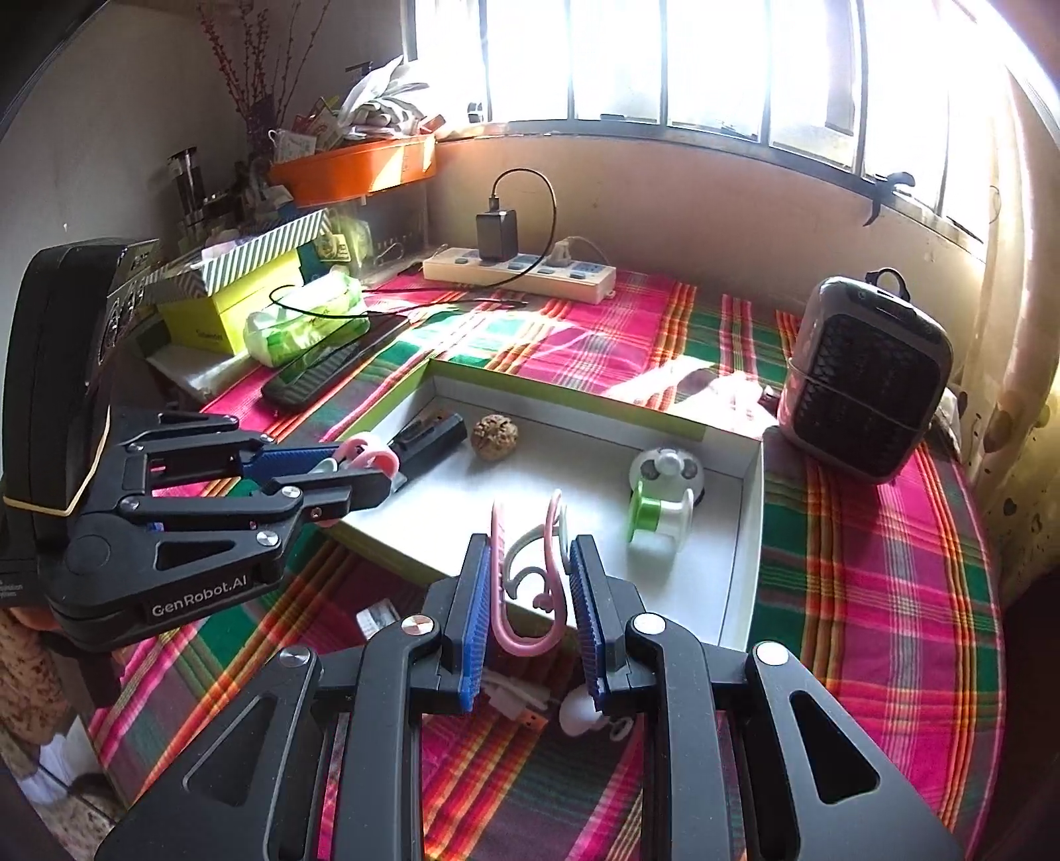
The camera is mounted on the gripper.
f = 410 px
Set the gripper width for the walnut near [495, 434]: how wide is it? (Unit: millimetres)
29 millimetres.
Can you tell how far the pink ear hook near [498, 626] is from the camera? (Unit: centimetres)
10.5 centimetres.
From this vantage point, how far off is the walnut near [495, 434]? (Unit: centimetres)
25.0 centimetres.
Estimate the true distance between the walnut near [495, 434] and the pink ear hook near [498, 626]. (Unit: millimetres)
156 millimetres.
